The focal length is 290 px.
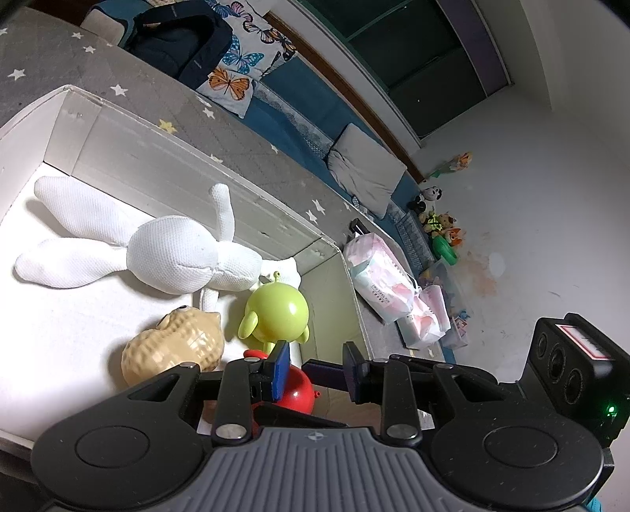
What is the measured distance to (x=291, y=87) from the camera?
1476 millimetres

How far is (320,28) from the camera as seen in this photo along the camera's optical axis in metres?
1.609

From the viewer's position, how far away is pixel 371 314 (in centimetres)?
43.6

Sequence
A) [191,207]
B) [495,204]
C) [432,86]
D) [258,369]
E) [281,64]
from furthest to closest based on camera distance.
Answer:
[432,86] → [495,204] → [281,64] → [191,207] → [258,369]

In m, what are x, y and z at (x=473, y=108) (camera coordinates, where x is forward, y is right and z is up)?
(2.401, 1.649, 1.786)

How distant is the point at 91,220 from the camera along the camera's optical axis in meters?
0.133

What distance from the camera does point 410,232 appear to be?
7.456 ft

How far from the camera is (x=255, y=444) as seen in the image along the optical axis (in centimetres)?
5.6

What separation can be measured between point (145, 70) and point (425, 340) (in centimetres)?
61.1

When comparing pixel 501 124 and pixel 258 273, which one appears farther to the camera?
pixel 501 124

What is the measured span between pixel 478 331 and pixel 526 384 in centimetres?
206.2

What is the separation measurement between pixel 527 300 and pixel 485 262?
0.459m

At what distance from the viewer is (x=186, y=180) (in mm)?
187

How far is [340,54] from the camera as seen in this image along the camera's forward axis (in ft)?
5.918

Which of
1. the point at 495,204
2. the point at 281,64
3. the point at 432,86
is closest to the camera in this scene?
the point at 281,64

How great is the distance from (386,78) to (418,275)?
1.815 metres

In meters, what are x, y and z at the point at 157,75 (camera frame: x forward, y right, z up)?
(0.298, -0.230, 0.290)

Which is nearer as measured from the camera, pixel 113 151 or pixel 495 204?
pixel 113 151

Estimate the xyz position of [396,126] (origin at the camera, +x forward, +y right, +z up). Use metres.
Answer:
(2.450, 0.747, 1.433)

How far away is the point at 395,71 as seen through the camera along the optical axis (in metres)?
2.127

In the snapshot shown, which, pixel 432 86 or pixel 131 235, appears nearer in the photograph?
pixel 131 235

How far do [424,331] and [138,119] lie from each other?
1.553 feet

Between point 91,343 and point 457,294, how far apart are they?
81.43 inches
